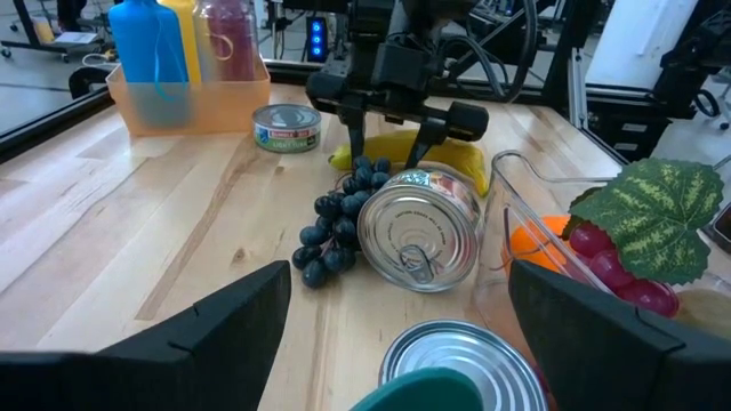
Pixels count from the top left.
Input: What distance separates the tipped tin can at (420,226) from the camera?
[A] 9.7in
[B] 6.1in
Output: [A]
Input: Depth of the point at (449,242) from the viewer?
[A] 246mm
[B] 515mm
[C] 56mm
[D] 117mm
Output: [A]
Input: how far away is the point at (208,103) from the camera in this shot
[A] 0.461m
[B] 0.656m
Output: [A]
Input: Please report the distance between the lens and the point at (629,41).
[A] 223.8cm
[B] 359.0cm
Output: [A]
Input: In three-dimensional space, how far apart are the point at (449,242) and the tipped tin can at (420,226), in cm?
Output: 2.2cm
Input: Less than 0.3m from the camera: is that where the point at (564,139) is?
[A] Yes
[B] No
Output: [B]
